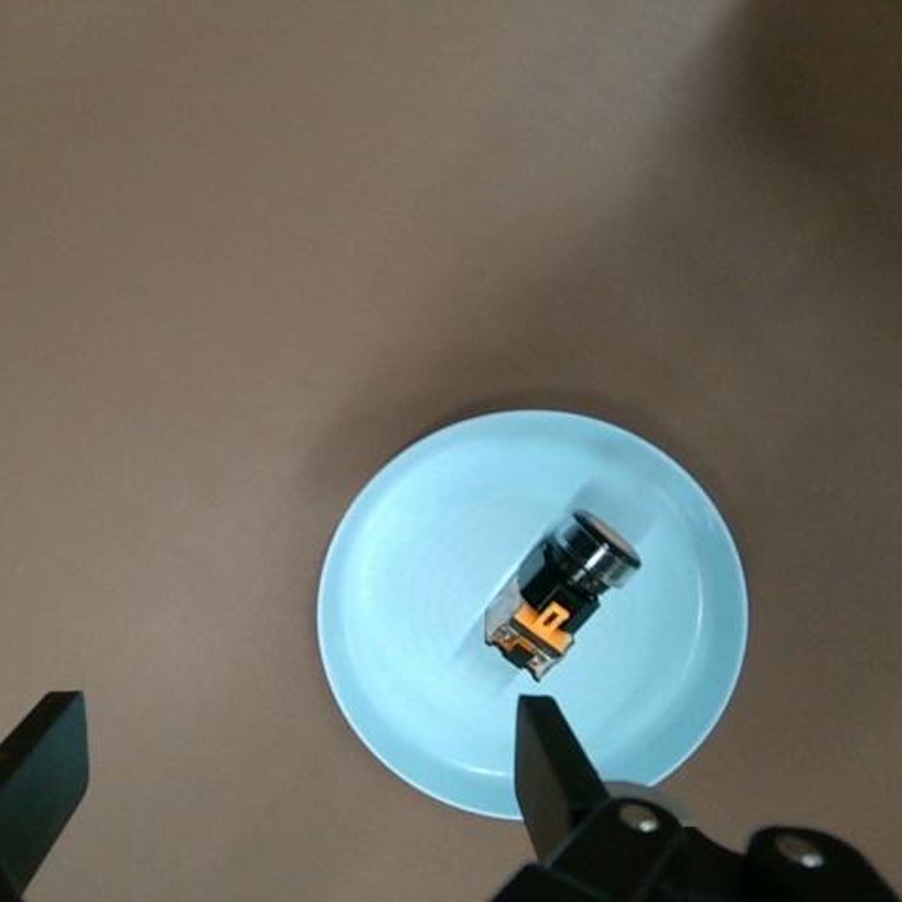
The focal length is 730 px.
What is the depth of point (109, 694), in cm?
35.7
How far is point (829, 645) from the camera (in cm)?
32.6
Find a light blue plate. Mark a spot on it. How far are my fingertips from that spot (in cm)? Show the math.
Where the fingertips would meet: pixel (302, 734), depth ≈ 16.4 cm
Light blue plate: pixel (427, 544), depth ≈ 32.8 cm
Ahead = object depth - fingertip depth = 32.8 - 16.4 = 16.4 cm
Right of the fingertips ≈ 4.6 cm
Down from the fingertips ≈ -2.4 cm
Distance = √(ahead² + right² + down²) = √(16.4² + 4.6² + (-2.4)²) = 17.2 cm
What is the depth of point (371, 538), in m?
0.328
